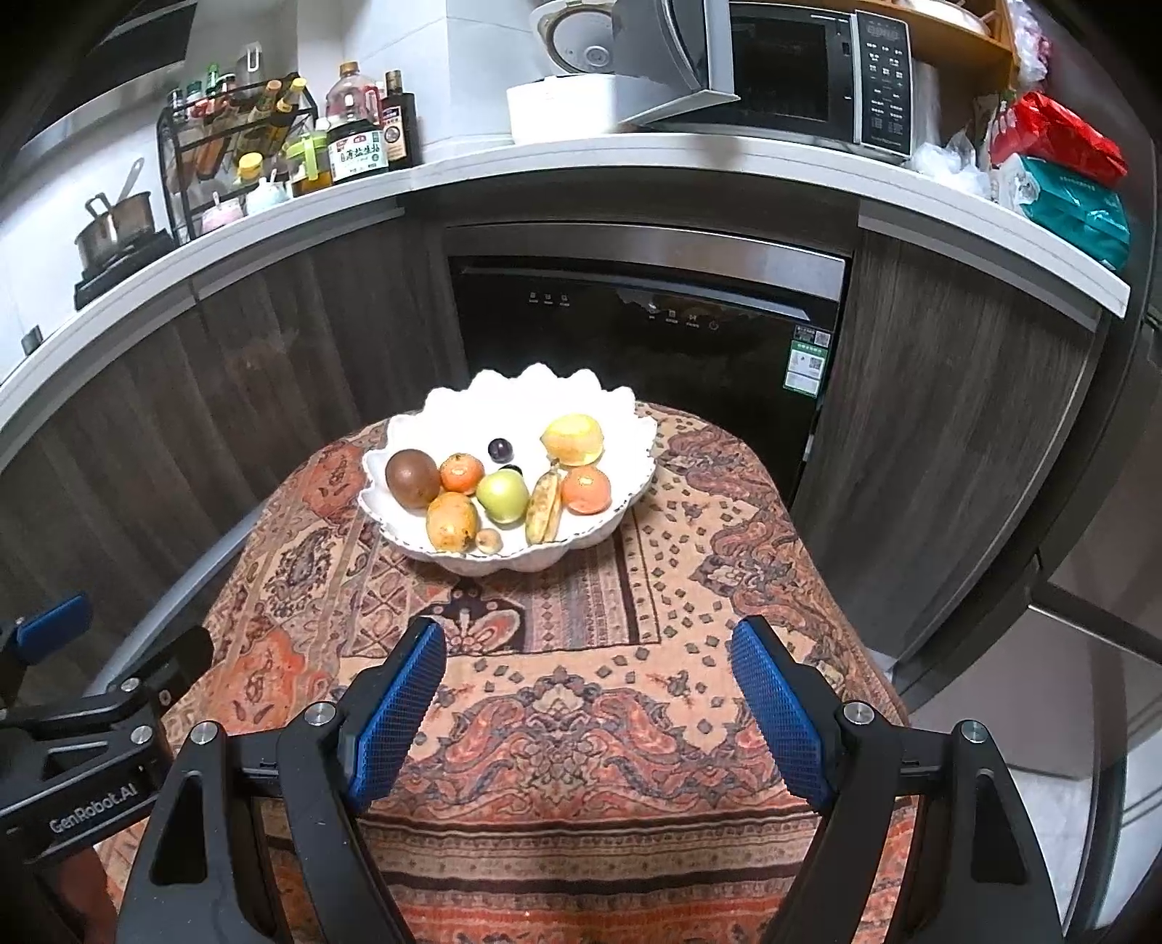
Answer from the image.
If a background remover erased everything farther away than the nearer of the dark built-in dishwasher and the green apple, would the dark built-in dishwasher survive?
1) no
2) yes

1) no

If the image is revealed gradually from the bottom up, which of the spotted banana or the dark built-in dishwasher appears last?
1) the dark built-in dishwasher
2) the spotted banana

1) the dark built-in dishwasher

